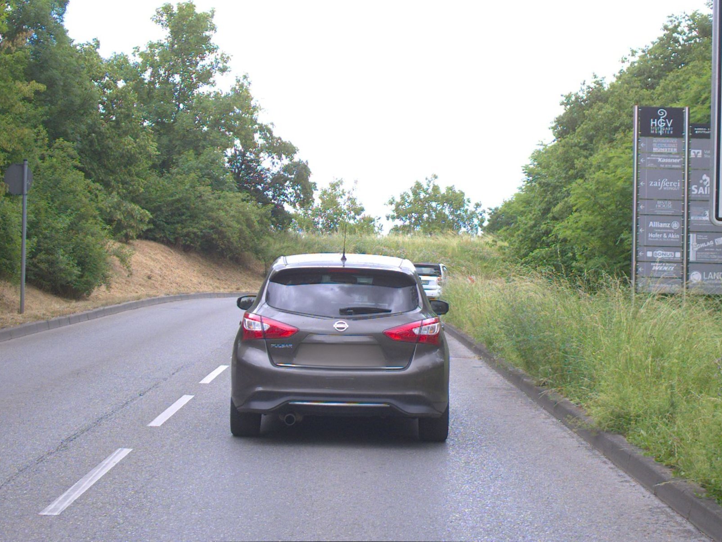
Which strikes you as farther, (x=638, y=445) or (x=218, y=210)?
(x=218, y=210)

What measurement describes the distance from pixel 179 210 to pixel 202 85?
10.1m

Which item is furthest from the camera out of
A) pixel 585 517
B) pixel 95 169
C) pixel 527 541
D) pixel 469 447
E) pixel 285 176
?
pixel 285 176

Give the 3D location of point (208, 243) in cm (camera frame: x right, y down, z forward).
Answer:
(-594, -105, 6023)

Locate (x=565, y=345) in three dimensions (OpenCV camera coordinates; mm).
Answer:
(2112, 767, 16019)

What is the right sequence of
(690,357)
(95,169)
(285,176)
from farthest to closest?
(285,176) → (95,169) → (690,357)

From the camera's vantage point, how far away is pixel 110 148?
47513mm

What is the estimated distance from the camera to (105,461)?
36.6 ft

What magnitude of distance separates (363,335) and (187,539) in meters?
3.66

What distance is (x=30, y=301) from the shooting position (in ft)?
108

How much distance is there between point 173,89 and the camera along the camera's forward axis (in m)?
65.3

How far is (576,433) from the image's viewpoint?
45.0 ft

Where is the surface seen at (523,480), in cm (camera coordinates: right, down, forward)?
(113, 144, 1075)

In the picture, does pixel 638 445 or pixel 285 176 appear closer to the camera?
pixel 638 445

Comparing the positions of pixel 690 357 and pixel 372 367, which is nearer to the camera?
pixel 372 367

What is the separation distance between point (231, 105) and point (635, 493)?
5648 cm

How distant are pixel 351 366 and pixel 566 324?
5262 mm

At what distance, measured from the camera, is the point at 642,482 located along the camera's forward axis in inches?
424

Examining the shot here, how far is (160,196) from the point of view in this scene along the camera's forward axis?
195 ft

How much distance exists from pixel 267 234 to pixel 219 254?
7.68 feet

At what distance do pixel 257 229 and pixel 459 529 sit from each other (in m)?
53.8

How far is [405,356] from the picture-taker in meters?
11.8

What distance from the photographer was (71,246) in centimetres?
3726
